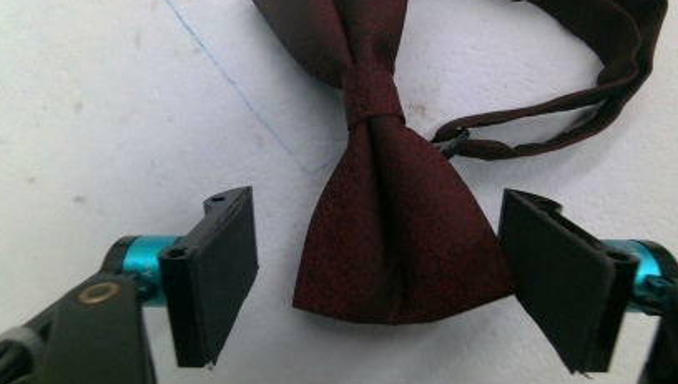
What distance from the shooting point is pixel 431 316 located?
0.302 feet

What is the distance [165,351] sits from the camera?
102 mm

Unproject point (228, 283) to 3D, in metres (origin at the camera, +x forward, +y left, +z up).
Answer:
(0.077, 0.023, -0.019)

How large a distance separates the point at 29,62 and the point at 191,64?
0.177 ft

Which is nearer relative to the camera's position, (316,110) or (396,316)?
(396,316)

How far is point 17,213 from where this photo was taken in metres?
0.113

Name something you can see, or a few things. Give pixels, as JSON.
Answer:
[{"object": "dark red bow tie", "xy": [388, 210]}]

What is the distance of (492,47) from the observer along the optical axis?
0.425 ft

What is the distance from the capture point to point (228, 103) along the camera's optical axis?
122 mm

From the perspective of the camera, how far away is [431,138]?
12.3 cm

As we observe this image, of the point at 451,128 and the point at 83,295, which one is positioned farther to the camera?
the point at 451,128

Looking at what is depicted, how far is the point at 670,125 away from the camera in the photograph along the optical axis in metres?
0.128

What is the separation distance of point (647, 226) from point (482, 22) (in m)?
0.091

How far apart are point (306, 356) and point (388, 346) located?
0.025m

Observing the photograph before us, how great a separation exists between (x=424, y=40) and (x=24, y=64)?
137 mm

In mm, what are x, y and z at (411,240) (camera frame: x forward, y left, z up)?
(91, -18, -12)

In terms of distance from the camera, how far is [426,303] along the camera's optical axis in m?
0.092
